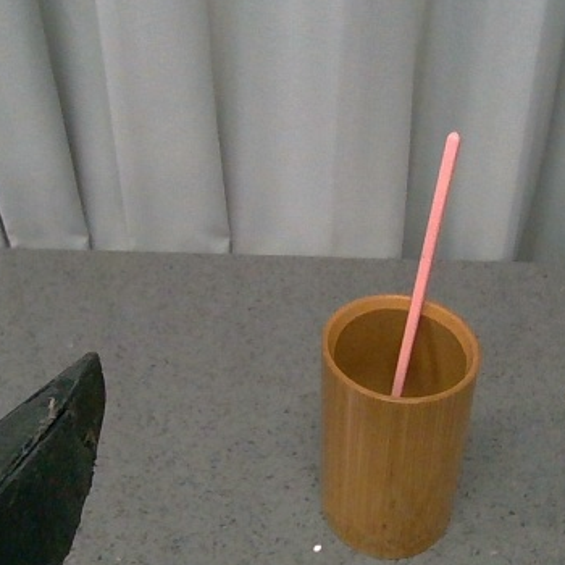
side offset from the jaws to the pink chopstick seen at [451, 152] - Right 7.2 cm.
remaining stroke from fingertips to the pink chopstick seen at [451, 152] - 24.7 cm.
